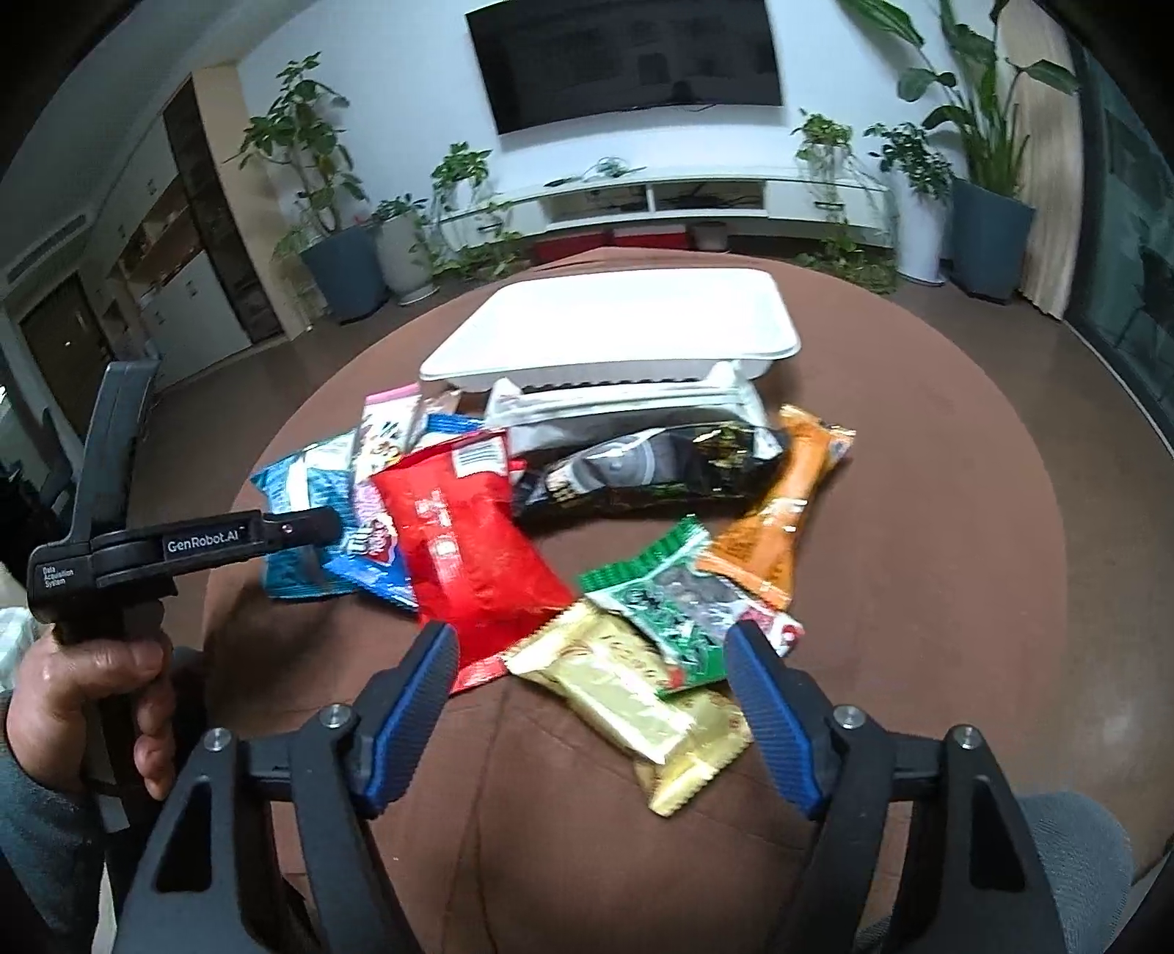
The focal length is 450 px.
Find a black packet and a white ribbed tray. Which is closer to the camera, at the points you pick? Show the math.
Black packet: pixel (690, 461), depth ~ 21.1 cm
White ribbed tray: pixel (654, 323), depth ~ 38.1 cm
Compare the depths: 21.1 < 38.1
Closer: black packet
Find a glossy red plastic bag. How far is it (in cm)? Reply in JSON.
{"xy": [478, 577], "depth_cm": 19.1}
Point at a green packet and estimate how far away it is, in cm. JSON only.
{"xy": [682, 607], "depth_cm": 18.0}
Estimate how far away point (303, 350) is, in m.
2.140
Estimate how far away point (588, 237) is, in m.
1.847
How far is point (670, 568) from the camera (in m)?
0.199
